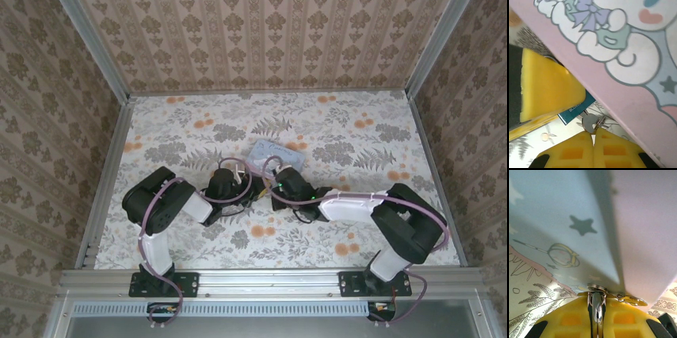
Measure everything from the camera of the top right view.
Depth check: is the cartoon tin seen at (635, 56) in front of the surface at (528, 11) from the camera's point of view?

yes

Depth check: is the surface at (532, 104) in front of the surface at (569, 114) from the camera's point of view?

yes

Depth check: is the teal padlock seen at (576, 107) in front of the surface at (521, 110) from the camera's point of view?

no

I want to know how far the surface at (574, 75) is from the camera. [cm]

6.3

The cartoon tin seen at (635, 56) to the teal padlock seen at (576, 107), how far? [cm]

4.9

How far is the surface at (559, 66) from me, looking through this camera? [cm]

7.8

